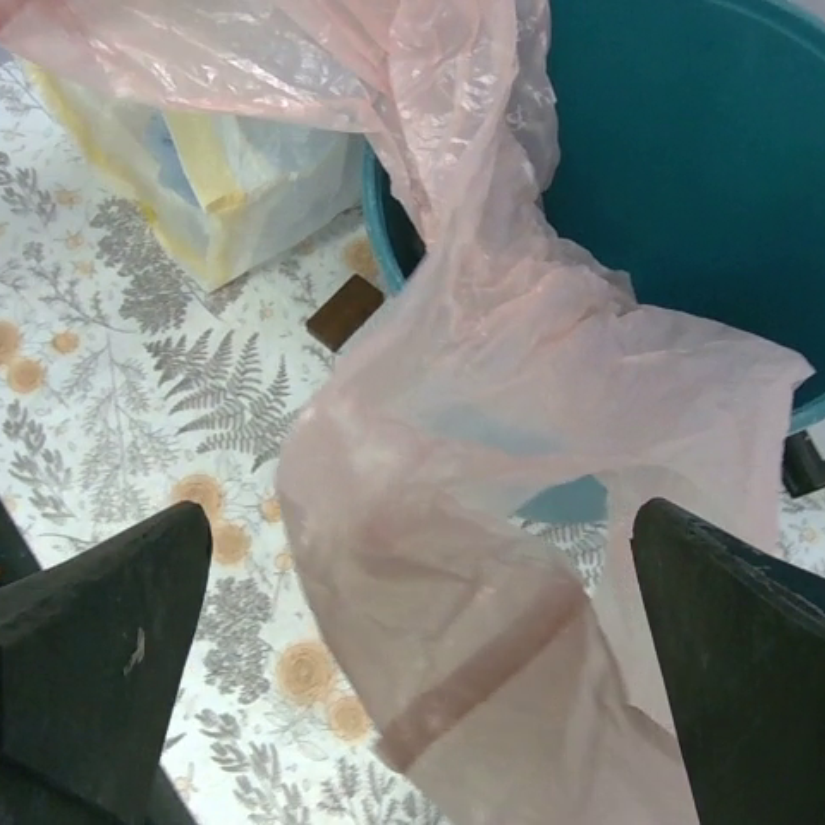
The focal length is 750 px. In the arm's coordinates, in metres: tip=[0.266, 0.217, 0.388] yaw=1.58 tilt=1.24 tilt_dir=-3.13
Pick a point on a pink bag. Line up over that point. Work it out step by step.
Pink bag: at (497, 430)
Going straight down, the gripper lands at: (429, 648)
Gap right in the image ≈ 0.021 m
Gap up in the image ≈ 0.039 m
Image right, in the arm's axes = (cos(yaw), sin(yaw)) = (cos(1.58), sin(1.58)) = (-0.009, 1.000)
Image up, in the arm's axes = (-sin(yaw), cos(yaw)) = (-1.000, -0.009)
Move = gap right · image right + gap up · image up = 0.021 · (-0.009, 1.000) + 0.039 · (-1.000, -0.009) = (-0.039, 0.021) m
Target = tip + move = (0.266, 0.217) + (-0.039, 0.021) = (0.227, 0.238) m
Length of the move = √((-0.039)² + 0.021²) = 0.044 m
Already lined up (within 0.02 m)? 0.044 ≥ 0.02, so no
